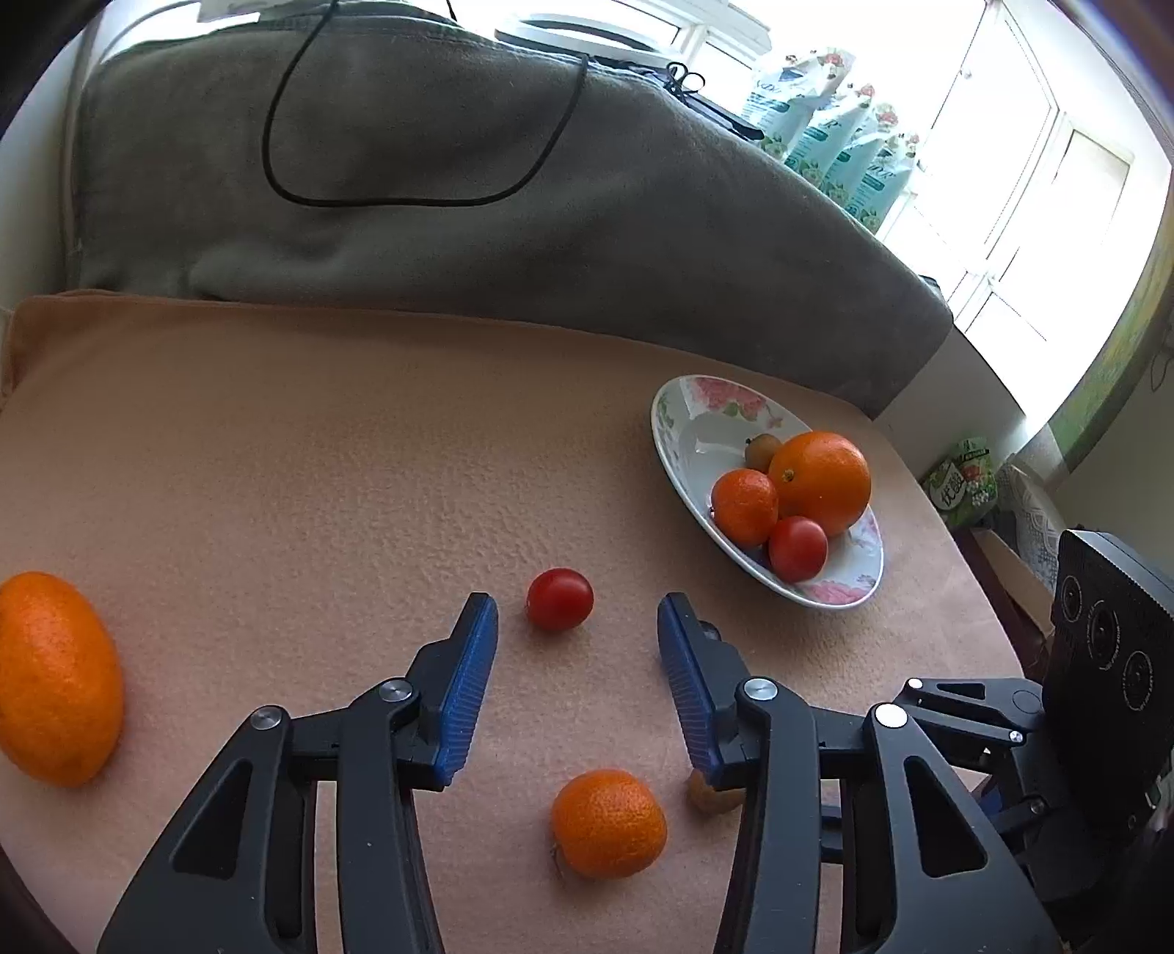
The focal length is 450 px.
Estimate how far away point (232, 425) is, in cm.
16.8
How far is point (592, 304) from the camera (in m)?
0.28
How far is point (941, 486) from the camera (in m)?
0.65
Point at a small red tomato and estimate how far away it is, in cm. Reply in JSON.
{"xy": [560, 597], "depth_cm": 15.9}
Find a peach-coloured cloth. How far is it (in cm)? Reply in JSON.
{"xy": [279, 501], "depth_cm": 15.8}
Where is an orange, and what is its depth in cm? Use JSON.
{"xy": [609, 823], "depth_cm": 9.7}
